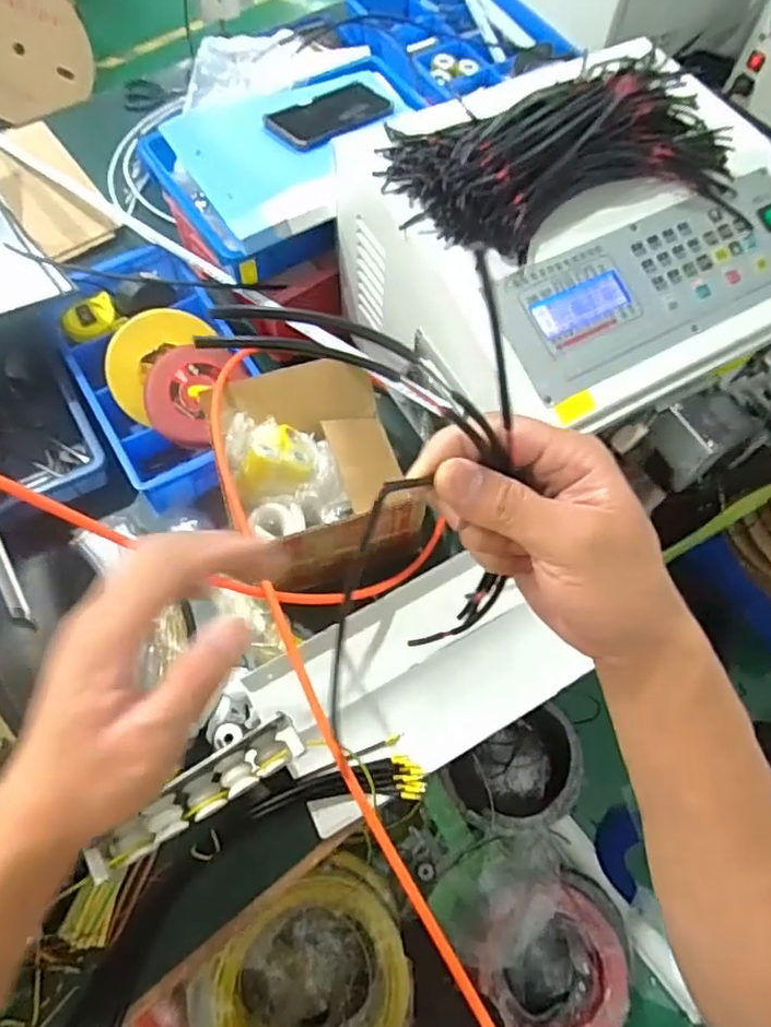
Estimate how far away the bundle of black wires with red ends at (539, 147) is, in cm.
63.6
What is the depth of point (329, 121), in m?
0.833
